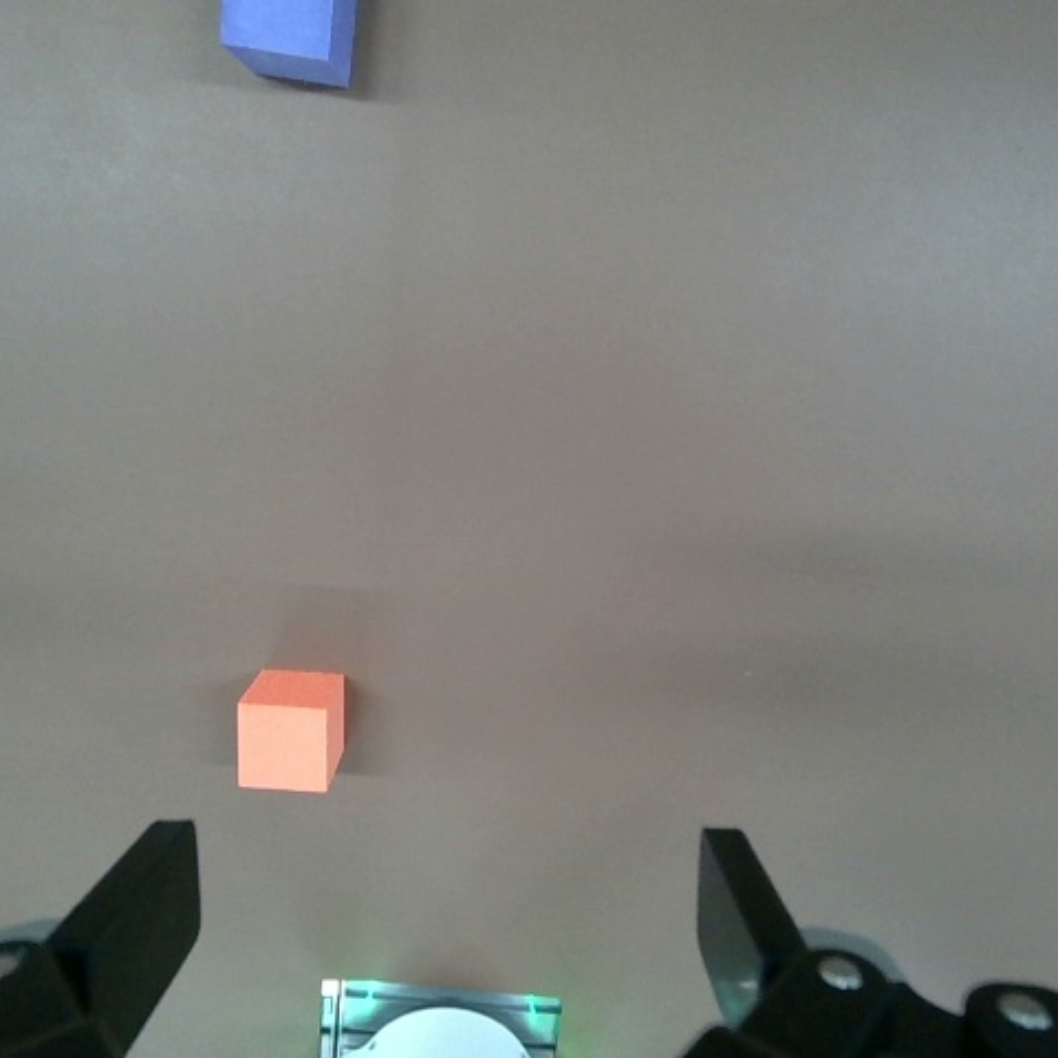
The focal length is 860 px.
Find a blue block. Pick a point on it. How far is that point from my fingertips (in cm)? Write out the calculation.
Where the fingertips would meet: pixel (456, 843), depth ≈ 16.4 cm
Blue block: pixel (283, 38), depth ≈ 46.0 cm
Forward = object depth − fingertip depth = 46.0 − 16.4 = 29.6 cm
Right of the fingertips ≈ -11.4 cm
Down from the fingertips ≈ -32.9 cm
Distance = √(forward² + right² + down²) = √(29.6² + (-11.4)² + (-32.9)²) = 45.7 cm
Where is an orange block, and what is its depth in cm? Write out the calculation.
Location: (289, 710)
Edge pixels: (288, 790), (293, 674)
Size in the image = √((293 − 288)² + (790 − 674)²) = 116 px
True size ≈ 8.0 cm
Distance from the camera = focal length × true size / size in the image = 860 × 8.0 / 116 = 59.3 cm
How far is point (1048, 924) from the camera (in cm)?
67.8
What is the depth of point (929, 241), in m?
0.544
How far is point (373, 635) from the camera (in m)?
0.613
